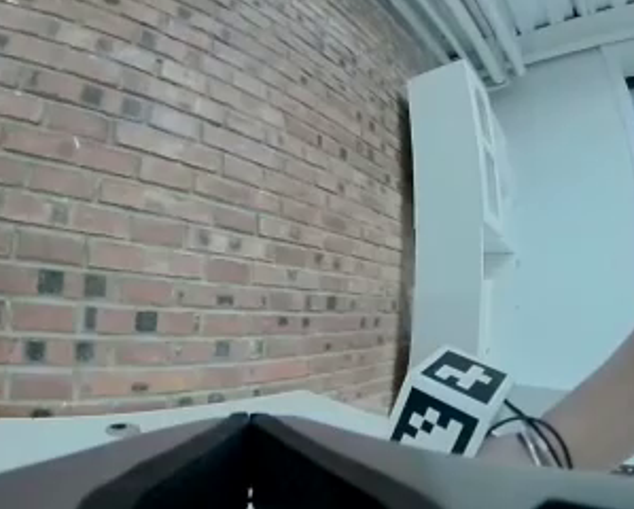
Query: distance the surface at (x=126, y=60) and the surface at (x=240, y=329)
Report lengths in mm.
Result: 629 millimeters.
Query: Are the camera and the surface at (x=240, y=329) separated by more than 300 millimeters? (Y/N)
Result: Y.
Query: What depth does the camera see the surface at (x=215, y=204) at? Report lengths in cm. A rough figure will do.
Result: 65 centimeters.
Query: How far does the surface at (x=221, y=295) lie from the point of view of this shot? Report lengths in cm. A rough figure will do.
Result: 66 centimeters.
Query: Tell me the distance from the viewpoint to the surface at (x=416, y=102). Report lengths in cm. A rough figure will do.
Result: 127 centimeters.
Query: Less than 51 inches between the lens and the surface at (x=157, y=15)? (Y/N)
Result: Y.
